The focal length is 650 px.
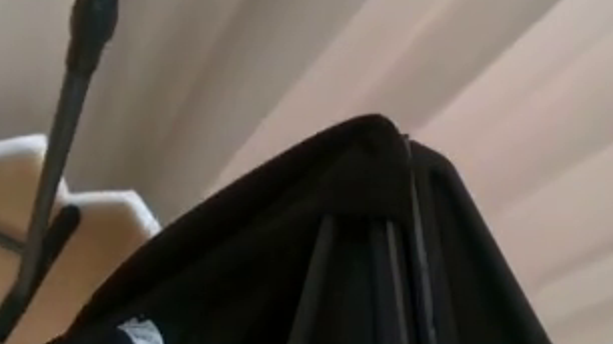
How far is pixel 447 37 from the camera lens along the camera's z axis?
74.5 cm

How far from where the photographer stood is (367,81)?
0.851 meters

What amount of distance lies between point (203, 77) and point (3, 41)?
31.3cm

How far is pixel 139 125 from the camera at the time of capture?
1.128 metres

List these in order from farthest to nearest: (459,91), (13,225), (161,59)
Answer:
(13,225), (161,59), (459,91)

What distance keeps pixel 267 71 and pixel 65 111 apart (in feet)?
1.062

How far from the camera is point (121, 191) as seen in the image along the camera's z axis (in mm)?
1357

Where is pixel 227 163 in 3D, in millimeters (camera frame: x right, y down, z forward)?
(-123, -13, 1049)

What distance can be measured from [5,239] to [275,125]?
0.617 meters

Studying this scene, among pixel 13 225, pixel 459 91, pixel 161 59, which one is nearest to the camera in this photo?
pixel 459 91

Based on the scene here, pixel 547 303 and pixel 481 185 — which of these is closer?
pixel 481 185

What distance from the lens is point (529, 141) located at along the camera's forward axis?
0.812 m

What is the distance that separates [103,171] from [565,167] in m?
0.847

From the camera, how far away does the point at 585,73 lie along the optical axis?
0.699 m

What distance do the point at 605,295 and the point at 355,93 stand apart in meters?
0.569

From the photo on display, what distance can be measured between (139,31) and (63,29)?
0.668 feet

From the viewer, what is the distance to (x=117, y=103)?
1.050 meters

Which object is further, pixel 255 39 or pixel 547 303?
pixel 547 303

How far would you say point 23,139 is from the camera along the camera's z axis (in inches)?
51.77

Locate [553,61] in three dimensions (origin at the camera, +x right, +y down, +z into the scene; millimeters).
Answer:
(272, -121, 696)

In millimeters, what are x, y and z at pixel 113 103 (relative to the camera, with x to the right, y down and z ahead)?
(-303, -108, 1049)

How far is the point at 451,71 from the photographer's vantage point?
766 mm
